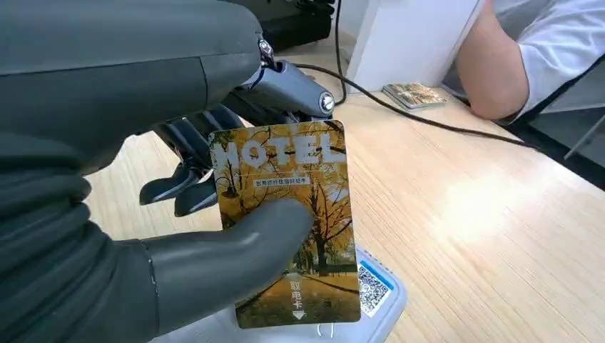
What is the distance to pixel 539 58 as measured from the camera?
1.402 ft

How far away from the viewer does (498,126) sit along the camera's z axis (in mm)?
485

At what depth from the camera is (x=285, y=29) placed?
1.555 ft

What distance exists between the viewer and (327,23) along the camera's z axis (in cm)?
53.4

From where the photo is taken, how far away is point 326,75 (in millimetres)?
456
